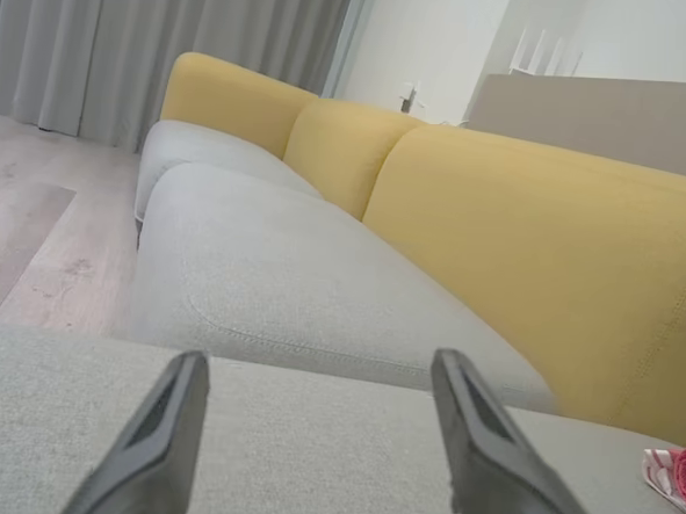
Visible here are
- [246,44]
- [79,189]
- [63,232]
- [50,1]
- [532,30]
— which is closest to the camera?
[63,232]

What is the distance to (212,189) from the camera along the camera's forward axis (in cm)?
120.3

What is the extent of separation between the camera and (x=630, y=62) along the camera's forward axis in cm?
169.3

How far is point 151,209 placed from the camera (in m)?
1.310

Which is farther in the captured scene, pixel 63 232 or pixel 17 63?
pixel 17 63

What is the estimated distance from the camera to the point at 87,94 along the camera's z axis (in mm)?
3337

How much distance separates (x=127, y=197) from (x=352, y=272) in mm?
1774

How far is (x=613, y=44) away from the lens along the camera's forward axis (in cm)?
177.7

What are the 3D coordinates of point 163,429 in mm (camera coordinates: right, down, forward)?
(-27, 26, 81)

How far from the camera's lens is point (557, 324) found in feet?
2.944

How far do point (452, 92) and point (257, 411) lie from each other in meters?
1.948

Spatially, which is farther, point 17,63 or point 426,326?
point 17,63

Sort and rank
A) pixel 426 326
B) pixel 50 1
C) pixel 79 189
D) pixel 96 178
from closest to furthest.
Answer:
pixel 426 326 → pixel 79 189 → pixel 96 178 → pixel 50 1

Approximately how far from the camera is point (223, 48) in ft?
11.427

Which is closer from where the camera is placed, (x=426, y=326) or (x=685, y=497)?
(x=685, y=497)

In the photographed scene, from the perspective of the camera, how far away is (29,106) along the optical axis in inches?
127.43

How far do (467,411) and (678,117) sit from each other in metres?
1.353

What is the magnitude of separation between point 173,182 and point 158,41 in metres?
2.421

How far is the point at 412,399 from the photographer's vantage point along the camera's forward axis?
0.489m

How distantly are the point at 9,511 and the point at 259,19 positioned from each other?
3.648 m

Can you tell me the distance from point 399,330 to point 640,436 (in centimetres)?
30.6

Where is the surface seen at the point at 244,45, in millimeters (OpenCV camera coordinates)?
(-593, -1258, 3533)

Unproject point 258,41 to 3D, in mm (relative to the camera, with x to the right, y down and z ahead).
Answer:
(-511, -1289, 3547)
